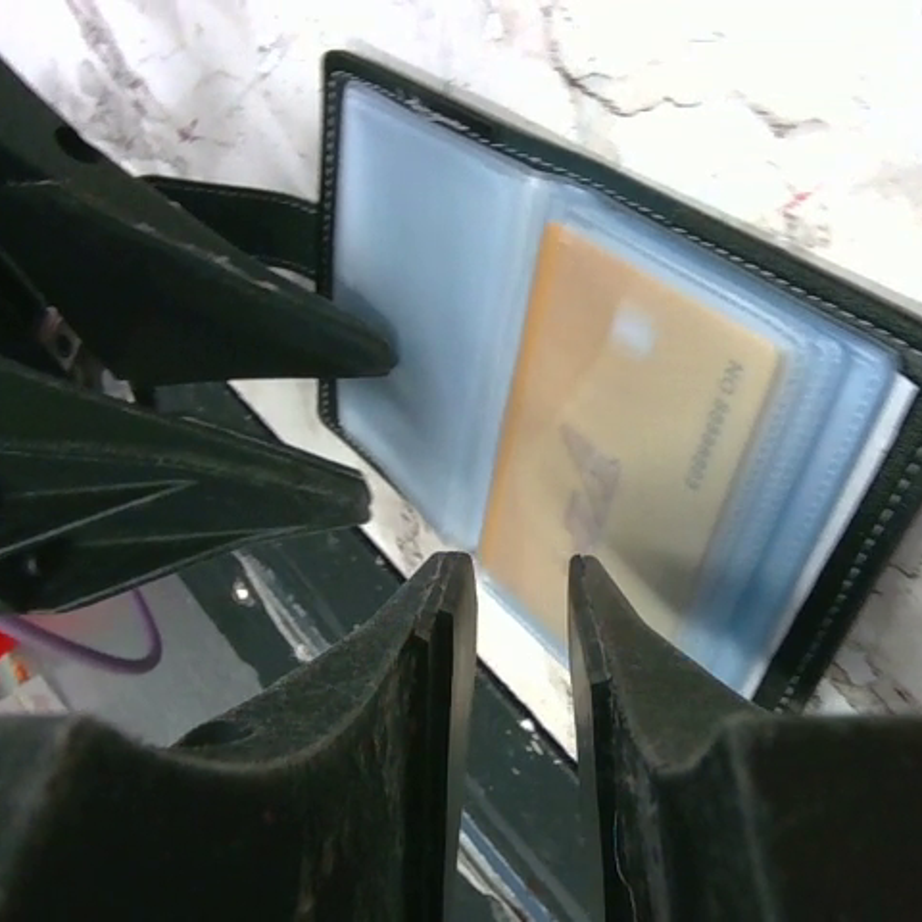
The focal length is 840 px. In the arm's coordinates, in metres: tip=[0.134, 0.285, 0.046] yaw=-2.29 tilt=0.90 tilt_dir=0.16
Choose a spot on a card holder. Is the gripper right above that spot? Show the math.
Card holder: at (648, 412)
Going straight down, the gripper lands at: (607, 530)
Error right in the picture ≈ 0.010 m
Error up in the picture ≈ 0.026 m
Picture right, in the arm's axes = (cos(yaw), sin(yaw)) = (cos(-2.29), sin(-2.29)) = (-0.659, -0.752)
Picture up, in the arm's axes = (-sin(yaw), cos(yaw)) = (0.752, -0.659)
Move = error right · picture right + error up · picture up = 0.010 · (-0.659, -0.752) + 0.026 · (0.752, -0.659) = (0.013, -0.025) m
New position = tip + move = (0.134, 0.285) + (0.013, -0.025) = (0.147, 0.260) m
Length of the move = √(0.013² + (-0.025)²) = 0.028 m
Lined up (within 0.02 m)? 0.028 ≥ 0.02, so no
